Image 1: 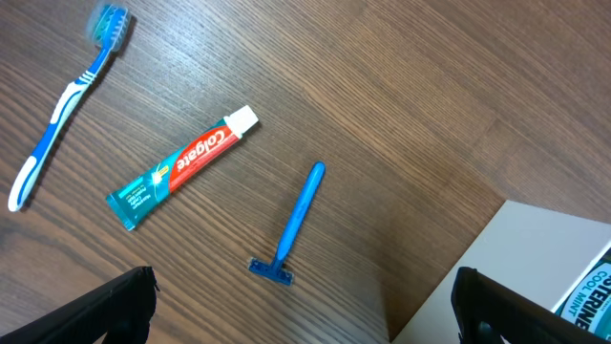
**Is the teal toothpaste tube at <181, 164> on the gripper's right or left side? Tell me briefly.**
Easy: left.

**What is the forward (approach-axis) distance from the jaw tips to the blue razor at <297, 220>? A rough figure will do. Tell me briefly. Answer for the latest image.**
Something like 6 in.

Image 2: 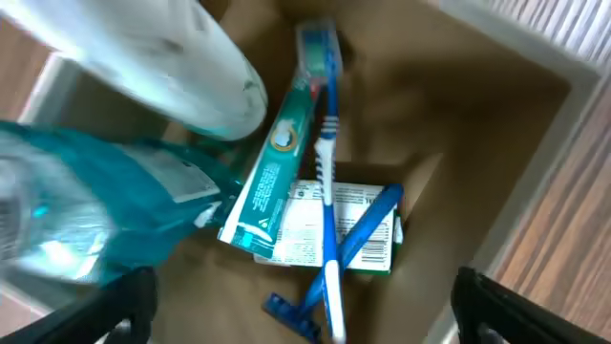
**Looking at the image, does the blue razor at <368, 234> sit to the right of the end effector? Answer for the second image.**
yes

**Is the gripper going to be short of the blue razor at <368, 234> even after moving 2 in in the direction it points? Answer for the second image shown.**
yes

